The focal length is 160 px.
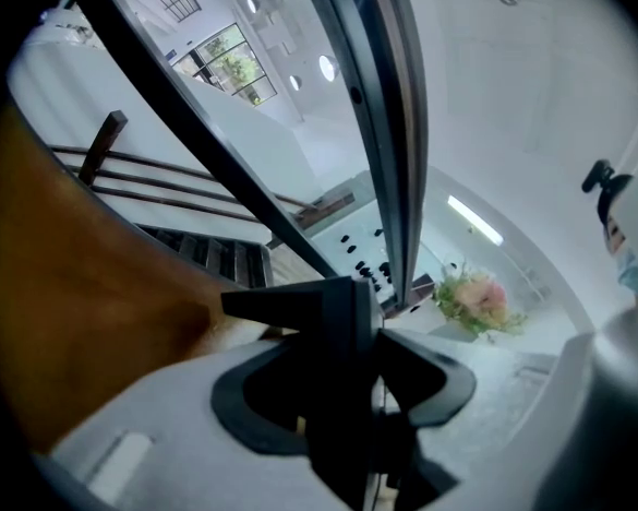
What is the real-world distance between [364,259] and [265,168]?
3107mm

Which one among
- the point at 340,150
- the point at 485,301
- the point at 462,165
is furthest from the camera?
the point at 340,150

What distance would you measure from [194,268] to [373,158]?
29.8cm

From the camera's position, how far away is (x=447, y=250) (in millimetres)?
3072

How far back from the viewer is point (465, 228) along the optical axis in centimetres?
263.8

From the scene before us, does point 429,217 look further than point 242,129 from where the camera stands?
Yes

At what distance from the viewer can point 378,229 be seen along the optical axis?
4.107m

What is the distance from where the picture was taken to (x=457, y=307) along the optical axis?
0.251m

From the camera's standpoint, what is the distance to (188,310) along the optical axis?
0.399 ft

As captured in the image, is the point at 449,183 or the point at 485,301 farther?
the point at 449,183

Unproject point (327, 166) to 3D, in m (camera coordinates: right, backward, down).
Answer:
(0.159, -3.212, -1.880)

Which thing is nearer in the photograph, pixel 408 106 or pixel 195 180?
pixel 408 106

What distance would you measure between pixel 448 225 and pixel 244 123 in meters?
4.018

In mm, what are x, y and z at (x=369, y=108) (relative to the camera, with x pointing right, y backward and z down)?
(62, -167, -196)

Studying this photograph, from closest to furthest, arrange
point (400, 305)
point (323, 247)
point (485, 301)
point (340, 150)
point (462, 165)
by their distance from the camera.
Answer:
point (485, 301) < point (400, 305) < point (462, 165) < point (340, 150) < point (323, 247)

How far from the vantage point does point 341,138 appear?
3.025m

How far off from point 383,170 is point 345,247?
4032 mm

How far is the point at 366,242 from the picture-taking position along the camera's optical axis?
4.104 meters

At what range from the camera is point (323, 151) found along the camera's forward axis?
3.160 m

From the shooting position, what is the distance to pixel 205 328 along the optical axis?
0.435ft

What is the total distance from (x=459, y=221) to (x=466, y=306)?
374.2 cm

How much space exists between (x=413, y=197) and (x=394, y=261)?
0.985ft

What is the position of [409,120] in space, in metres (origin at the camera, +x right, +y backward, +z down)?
(0.123, -0.170, -0.191)
